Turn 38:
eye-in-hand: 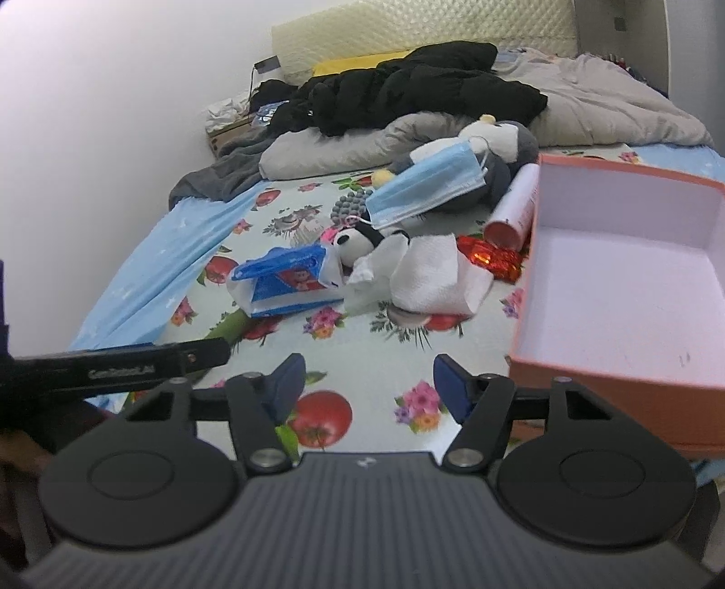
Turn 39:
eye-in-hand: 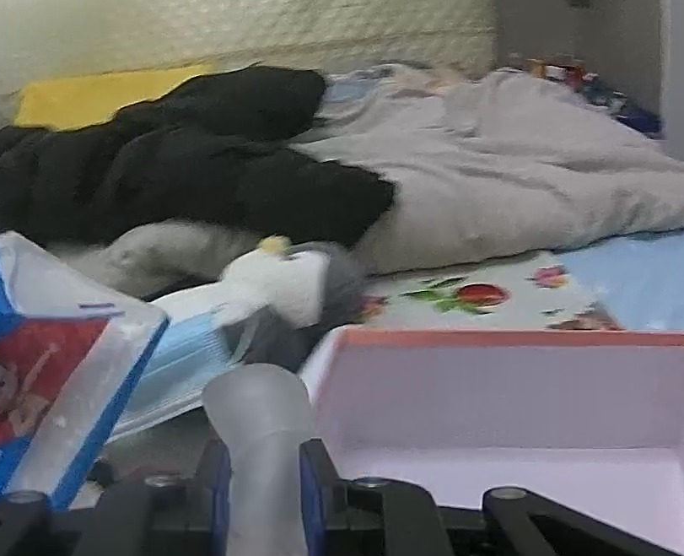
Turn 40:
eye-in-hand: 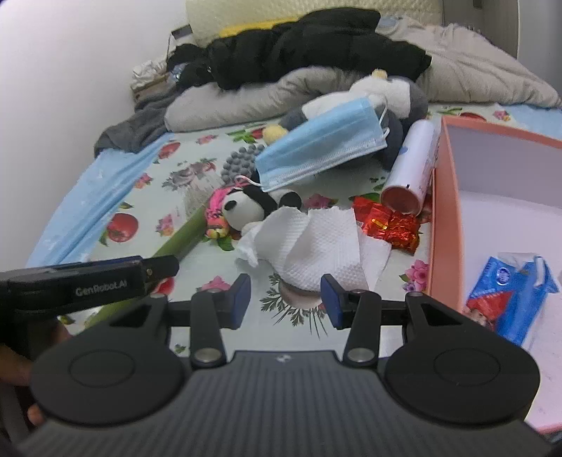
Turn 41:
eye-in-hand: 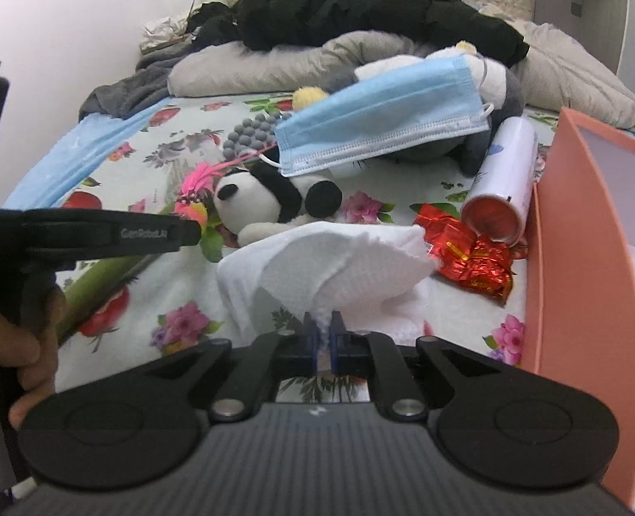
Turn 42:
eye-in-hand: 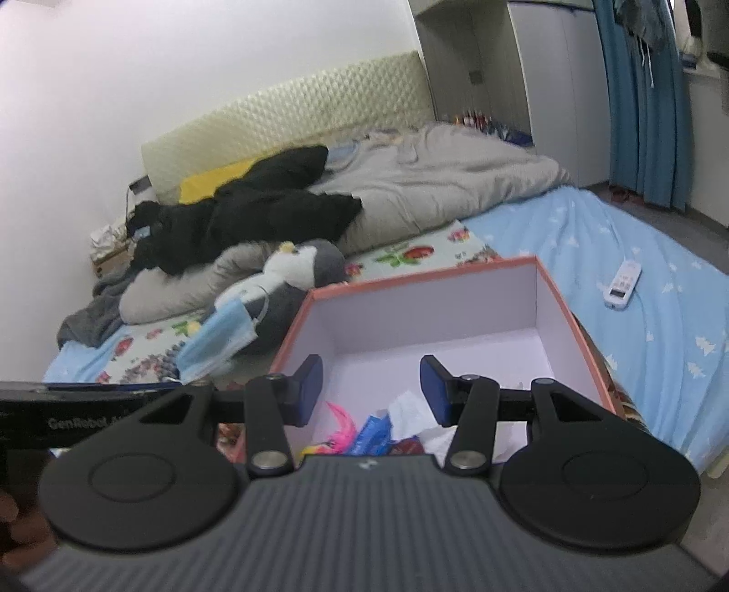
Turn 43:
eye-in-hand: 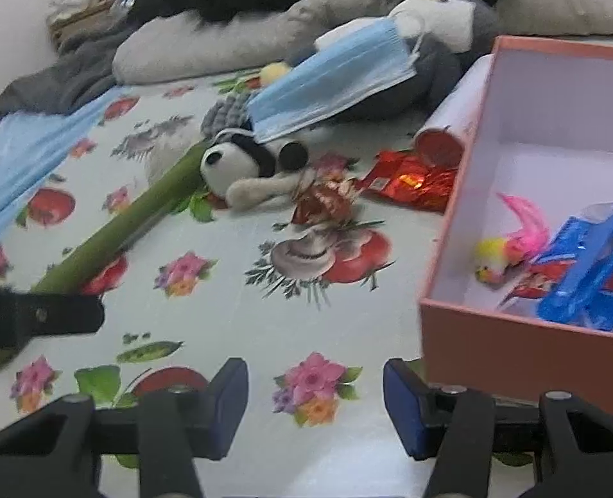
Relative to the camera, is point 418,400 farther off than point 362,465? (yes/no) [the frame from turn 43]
no

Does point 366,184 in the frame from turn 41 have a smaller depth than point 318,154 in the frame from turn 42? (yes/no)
yes

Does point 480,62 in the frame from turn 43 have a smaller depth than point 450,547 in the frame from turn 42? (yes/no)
no

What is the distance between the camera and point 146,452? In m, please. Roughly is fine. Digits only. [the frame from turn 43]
0.08

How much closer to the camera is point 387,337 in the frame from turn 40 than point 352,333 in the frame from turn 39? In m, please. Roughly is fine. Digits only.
0.27

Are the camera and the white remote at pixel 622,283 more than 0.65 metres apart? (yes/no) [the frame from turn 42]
no

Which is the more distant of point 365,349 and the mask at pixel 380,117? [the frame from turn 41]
mask at pixel 380,117

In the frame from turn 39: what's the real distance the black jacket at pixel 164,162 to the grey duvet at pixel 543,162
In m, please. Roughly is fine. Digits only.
0.61

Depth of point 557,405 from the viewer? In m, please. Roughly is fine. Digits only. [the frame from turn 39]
0.50

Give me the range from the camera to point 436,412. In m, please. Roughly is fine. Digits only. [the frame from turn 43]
0.10

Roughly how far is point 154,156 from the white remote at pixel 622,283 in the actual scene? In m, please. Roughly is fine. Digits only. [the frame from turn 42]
2.32

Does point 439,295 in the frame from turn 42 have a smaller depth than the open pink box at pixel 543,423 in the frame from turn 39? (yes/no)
yes

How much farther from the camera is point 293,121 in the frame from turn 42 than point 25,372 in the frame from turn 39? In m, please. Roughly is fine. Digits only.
1.61

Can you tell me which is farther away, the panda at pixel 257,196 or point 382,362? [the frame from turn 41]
panda at pixel 257,196

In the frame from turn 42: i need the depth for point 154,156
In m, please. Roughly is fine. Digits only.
1.71

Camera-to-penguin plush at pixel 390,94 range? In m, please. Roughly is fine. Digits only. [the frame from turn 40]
0.39

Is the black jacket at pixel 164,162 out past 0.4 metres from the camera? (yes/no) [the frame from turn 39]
yes

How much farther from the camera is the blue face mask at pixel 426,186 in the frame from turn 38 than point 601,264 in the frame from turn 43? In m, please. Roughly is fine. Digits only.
0.20

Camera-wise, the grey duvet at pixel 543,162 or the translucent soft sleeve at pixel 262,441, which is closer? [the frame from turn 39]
translucent soft sleeve

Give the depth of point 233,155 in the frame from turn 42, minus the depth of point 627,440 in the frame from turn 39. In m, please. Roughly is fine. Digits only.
1.31

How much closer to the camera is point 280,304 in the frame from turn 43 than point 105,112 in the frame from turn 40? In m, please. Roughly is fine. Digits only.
0.91

